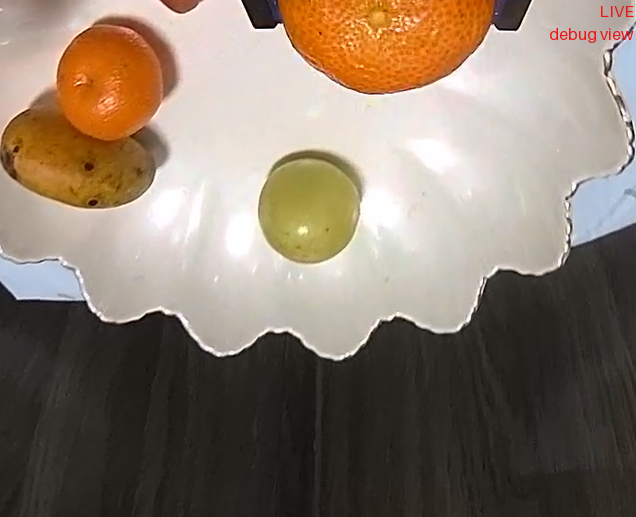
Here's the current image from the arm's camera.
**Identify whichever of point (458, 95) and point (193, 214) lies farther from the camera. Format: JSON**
{"answer": "point (193, 214)"}

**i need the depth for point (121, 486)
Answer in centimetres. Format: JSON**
{"answer_cm": 41.7}

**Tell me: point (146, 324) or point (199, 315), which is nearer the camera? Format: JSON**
{"answer": "point (199, 315)"}

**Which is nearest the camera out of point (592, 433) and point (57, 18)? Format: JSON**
{"answer": "point (57, 18)"}

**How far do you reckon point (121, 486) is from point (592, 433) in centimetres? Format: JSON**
{"answer_cm": 35.0}

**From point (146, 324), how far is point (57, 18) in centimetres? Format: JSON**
{"answer_cm": 33.6}

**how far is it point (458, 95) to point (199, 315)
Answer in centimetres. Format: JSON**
{"answer_cm": 17.0}

